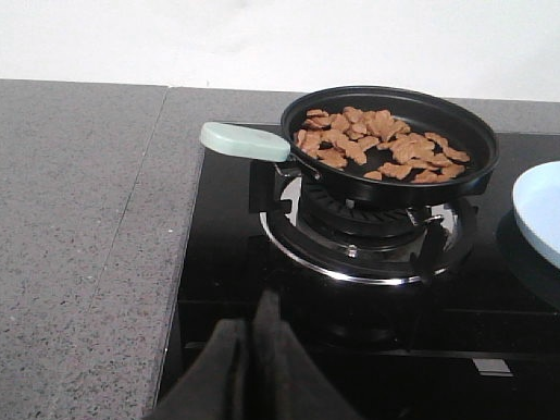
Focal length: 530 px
how far apart the meat at (377, 138) and the pale green handle at (241, 138)
Answer in a sentence. The estimated distance from the pale green handle at (241, 138) to the meat at (377, 138) is 16.0 centimetres.
Need the closer of the pale green handle at (241, 138) and the grey stone counter at (20, 238) to the camera. Answer in a sentence. Weighing the pale green handle at (241, 138) against the grey stone counter at (20, 238) for camera distance, the nearer is the pale green handle.
How long is the pale green handle at (241, 138) please? Answer in a sentence. Judging from the image, the pale green handle at (241, 138) is about 6.0 centimetres long.
